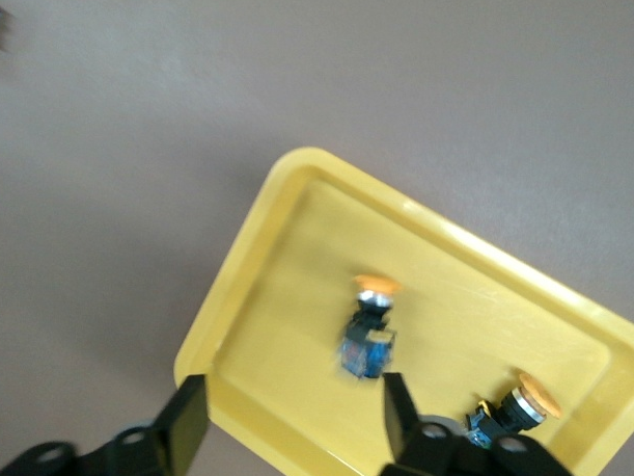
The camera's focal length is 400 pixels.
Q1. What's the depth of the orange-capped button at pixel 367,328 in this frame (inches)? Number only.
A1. 12.9

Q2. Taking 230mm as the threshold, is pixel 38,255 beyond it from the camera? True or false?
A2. true

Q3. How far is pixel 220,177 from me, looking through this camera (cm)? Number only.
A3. 37.8

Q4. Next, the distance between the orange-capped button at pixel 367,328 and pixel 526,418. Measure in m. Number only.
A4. 0.135

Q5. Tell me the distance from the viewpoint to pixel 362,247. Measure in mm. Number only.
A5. 349

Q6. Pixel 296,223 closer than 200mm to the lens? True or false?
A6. false

